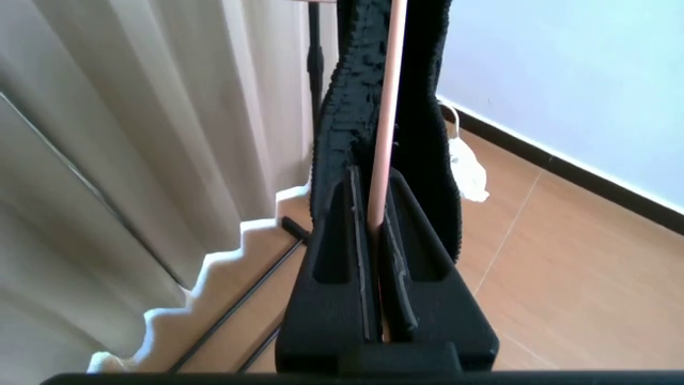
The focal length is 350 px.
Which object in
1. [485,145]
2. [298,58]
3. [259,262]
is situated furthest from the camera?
[485,145]

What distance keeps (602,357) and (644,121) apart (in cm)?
85.2

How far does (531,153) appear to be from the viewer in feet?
5.27

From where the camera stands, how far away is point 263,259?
1.33 meters

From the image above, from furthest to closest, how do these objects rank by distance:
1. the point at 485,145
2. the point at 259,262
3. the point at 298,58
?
the point at 485,145, the point at 259,262, the point at 298,58

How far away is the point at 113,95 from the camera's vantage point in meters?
0.70

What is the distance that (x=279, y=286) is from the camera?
1.26 m

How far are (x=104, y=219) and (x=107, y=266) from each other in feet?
0.58

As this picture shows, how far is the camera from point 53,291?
79.7cm

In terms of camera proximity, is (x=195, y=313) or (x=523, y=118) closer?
(x=195, y=313)

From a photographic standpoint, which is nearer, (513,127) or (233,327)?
(233,327)

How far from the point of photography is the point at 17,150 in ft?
1.98

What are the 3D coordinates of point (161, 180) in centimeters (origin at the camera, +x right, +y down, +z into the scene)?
(-47.5, -3.4, 92.9)

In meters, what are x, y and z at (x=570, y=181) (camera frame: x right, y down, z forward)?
(1.051, -0.053, 1.567)

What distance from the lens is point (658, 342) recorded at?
1145 millimetres

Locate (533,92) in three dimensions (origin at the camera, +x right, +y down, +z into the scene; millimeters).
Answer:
(821, -423, 1454)

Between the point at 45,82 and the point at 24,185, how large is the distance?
20.4 cm

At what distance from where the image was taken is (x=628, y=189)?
1428 mm

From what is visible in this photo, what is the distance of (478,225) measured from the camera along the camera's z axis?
142.9 centimetres

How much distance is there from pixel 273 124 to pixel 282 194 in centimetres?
38.3

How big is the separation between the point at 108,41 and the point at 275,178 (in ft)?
2.67

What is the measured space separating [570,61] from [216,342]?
5.321 feet

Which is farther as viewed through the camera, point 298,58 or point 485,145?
point 485,145
